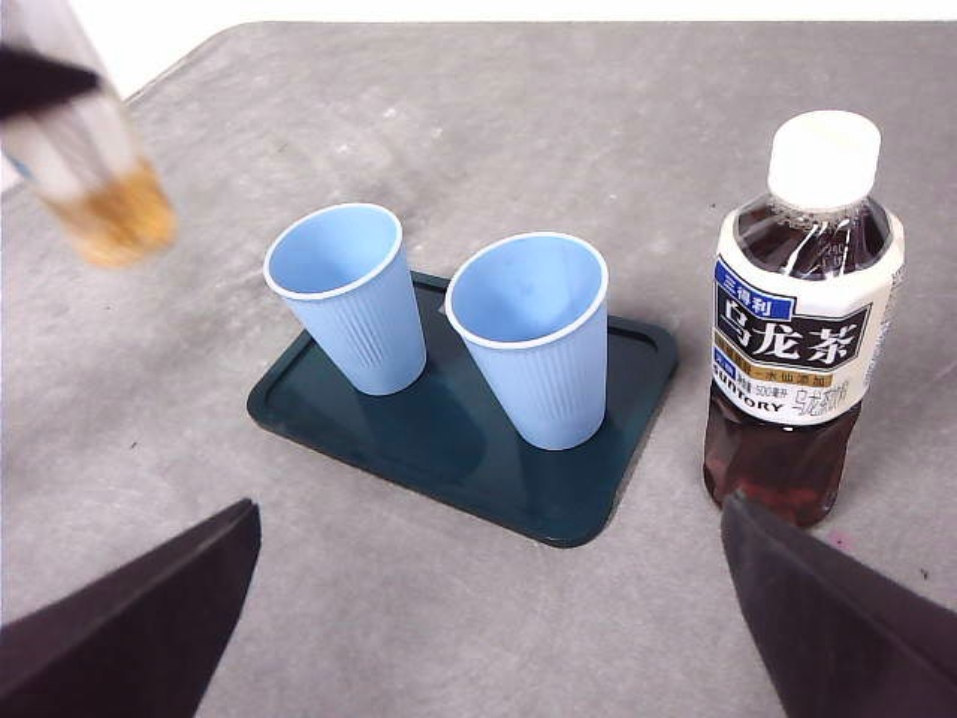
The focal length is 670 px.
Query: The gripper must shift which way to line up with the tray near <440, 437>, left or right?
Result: The answer is left.
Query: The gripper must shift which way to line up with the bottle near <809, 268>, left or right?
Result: The answer is right.
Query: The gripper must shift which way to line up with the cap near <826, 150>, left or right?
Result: The answer is right.
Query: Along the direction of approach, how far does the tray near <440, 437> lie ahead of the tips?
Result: The tray near <440, 437>: 26.9 cm.
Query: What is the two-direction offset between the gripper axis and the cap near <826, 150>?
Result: Move 10.1 cm right and 5.6 cm up.
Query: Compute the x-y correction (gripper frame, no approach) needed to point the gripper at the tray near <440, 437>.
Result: Go 3.2 cm left and 12.7 cm down.
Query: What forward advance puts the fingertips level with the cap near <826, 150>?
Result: Approx. 11.0 cm.
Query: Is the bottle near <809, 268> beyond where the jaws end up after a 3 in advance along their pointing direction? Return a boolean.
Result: True
